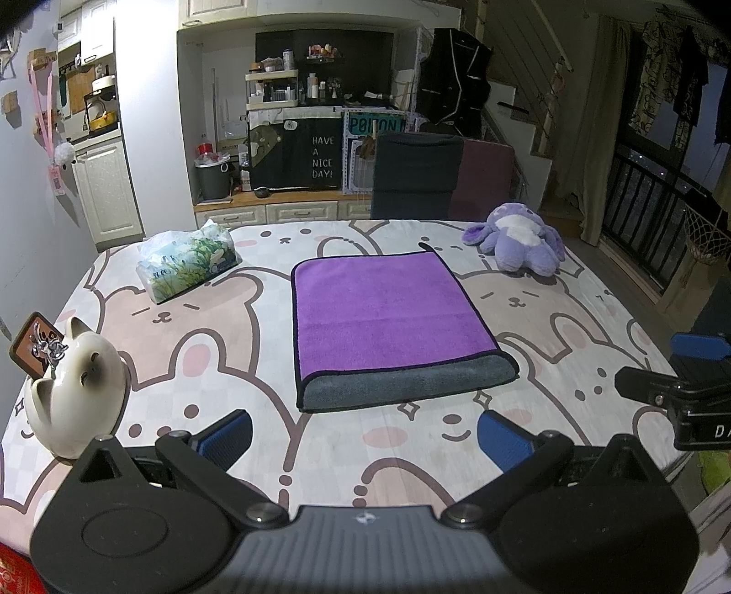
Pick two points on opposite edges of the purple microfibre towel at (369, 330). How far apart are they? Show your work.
Actual span ≈ 30.1 cm
Opposite edges: (292, 338), (484, 320)
Apparent span = sqrt((484 - 292)^2 + (338 - 320)^2) = 193 px
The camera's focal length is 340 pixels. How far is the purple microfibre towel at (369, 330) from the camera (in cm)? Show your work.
Depth = focal length * actual span / apparent span = 340 * 30.1 / 193 = 53.0 cm
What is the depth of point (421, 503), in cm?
32.2
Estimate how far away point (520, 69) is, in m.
1.614
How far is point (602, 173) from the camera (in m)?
2.211
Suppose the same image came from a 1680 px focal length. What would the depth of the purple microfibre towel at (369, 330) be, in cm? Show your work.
Depth = focal length * actual span / apparent span = 1680 * 30.1 / 193 = 262.0 cm
